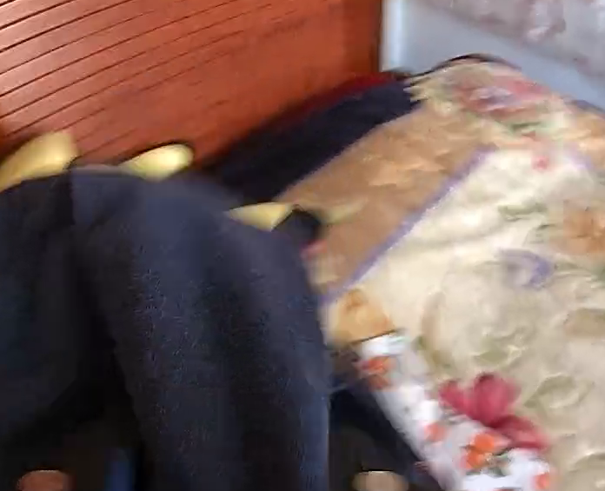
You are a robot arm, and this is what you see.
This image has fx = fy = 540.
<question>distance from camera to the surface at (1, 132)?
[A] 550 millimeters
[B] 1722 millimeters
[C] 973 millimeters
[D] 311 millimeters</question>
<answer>A</answer>
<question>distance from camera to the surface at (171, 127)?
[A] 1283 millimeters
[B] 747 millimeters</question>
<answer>B</answer>
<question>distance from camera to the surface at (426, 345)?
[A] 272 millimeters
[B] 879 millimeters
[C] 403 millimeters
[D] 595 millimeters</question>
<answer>D</answer>
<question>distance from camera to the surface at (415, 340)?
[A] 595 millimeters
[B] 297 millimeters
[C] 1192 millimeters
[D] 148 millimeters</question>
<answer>A</answer>
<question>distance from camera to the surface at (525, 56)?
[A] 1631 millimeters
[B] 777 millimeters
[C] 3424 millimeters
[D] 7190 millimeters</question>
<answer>A</answer>
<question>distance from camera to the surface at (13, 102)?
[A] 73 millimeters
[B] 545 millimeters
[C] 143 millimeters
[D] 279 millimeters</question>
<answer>B</answer>
